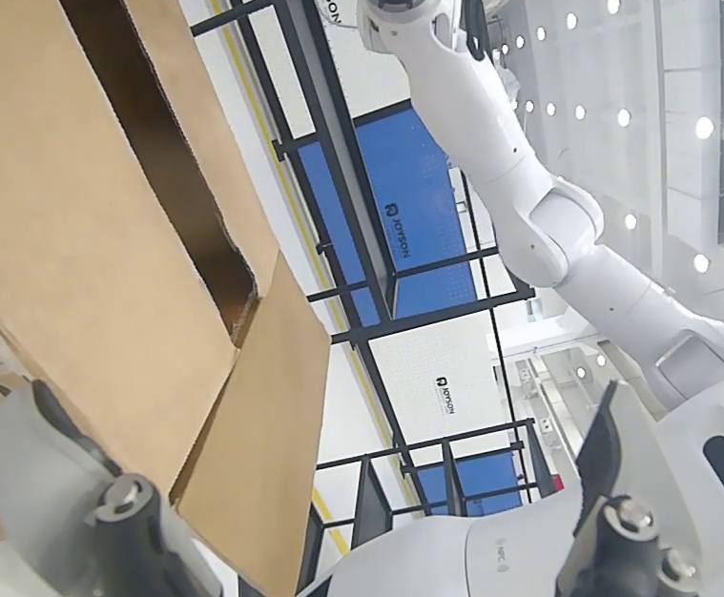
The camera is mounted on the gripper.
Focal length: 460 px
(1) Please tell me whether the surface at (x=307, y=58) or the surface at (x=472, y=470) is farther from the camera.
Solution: the surface at (x=472, y=470)
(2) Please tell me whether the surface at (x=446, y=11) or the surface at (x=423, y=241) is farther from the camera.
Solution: the surface at (x=423, y=241)
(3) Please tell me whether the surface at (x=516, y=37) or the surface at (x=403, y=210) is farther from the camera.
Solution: the surface at (x=516, y=37)
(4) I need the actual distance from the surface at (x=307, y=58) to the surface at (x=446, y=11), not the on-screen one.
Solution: Straight line: 0.62 metres.
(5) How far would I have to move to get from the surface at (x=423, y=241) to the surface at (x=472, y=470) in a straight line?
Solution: Estimated: 1.73 metres.
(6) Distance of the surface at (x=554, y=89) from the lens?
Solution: Estimated at 6.11 metres.
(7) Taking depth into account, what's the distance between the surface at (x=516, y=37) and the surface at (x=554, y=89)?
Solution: ~0.81 metres
